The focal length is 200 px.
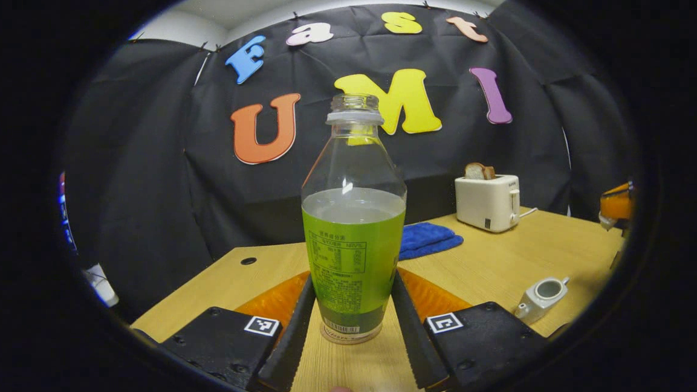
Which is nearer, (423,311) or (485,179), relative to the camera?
(423,311)

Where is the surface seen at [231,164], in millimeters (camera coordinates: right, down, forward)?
(-443, -133, 628)

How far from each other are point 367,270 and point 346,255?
0.055ft

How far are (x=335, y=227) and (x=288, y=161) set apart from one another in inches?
23.16

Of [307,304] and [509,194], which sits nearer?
[307,304]

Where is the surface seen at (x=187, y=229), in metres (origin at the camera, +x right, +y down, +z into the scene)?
(-0.660, 0.161, 0.577)

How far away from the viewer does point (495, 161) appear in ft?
1.94

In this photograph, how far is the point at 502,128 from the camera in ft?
1.85

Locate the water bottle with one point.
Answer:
[354, 236]

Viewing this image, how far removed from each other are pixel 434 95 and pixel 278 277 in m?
0.83

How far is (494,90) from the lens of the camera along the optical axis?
1.719 feet

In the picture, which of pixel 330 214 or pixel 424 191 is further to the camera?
pixel 424 191

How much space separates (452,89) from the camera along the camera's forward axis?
1.916 ft

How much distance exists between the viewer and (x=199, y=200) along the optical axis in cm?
62.9

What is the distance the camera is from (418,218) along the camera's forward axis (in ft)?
2.06

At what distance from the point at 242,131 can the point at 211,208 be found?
0.37 m

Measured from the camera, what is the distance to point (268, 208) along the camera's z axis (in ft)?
2.08

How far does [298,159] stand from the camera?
620 mm
